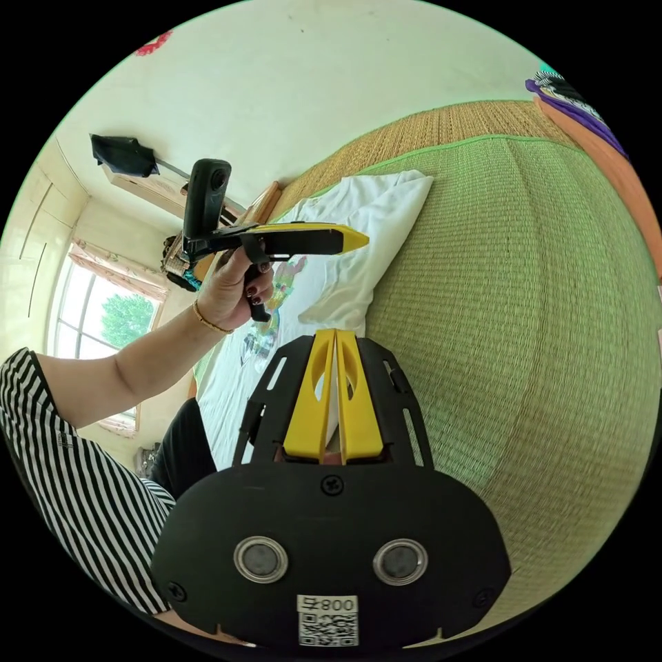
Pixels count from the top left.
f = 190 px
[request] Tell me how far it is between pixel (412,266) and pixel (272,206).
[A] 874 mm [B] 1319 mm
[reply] [A] 874 mm
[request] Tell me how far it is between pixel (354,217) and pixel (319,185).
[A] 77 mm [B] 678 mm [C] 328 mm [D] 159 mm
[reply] [C] 328 mm
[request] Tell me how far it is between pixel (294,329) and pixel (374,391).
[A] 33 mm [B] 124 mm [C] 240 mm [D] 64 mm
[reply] [C] 240 mm
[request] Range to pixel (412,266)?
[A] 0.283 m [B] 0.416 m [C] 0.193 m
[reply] [C] 0.193 m
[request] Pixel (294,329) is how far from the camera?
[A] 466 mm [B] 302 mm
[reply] [B] 302 mm
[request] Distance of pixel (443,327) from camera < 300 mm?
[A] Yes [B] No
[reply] [A] Yes
